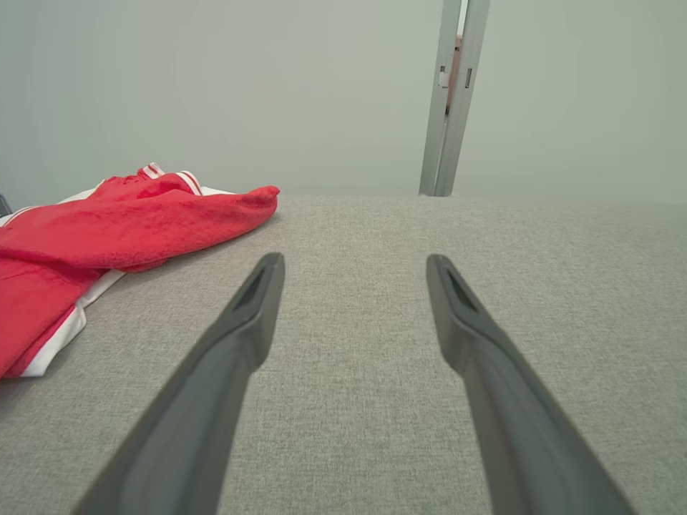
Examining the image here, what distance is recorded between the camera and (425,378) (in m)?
0.221

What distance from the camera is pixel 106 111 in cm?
67.7

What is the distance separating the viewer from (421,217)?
1.310 ft

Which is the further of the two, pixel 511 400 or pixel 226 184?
pixel 226 184

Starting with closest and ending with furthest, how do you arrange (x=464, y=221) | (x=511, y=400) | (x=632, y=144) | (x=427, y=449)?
(x=511, y=400) → (x=427, y=449) → (x=464, y=221) → (x=632, y=144)

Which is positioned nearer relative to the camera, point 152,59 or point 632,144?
point 152,59

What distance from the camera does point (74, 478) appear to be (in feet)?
0.573

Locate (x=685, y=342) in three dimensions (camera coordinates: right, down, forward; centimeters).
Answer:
(24.8, 6.2, 24.6)

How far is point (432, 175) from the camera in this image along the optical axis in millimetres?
757

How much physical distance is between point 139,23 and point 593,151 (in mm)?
922

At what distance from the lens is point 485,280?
29.7 cm

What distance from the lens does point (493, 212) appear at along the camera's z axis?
42.1 cm

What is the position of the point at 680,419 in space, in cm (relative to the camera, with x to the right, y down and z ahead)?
(19.9, 9.6, 20.0)

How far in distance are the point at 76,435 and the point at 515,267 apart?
1.114 ft

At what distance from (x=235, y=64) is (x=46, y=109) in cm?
40.4

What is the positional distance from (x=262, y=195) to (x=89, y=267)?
161 mm

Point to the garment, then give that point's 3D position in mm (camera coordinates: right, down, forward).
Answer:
(30, 272), at (-234, 11, 255)

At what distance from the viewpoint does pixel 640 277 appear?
30.7cm
